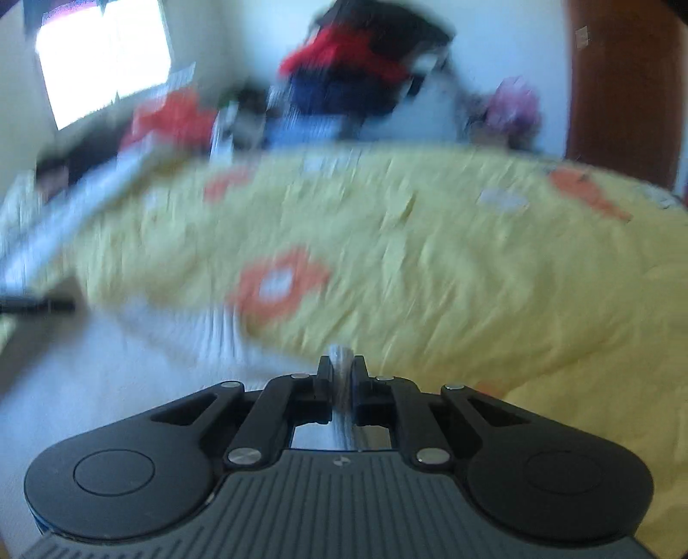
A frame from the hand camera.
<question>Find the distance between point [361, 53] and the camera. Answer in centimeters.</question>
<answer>128.7 cm</answer>
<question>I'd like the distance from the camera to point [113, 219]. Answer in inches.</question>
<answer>20.0 in</answer>
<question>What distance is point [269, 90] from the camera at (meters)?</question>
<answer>2.281 m</answer>
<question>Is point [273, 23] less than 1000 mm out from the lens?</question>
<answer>No</answer>
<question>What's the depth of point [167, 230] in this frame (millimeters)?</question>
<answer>441 mm</answer>
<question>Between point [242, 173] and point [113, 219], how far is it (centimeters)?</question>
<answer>28.1 cm</answer>
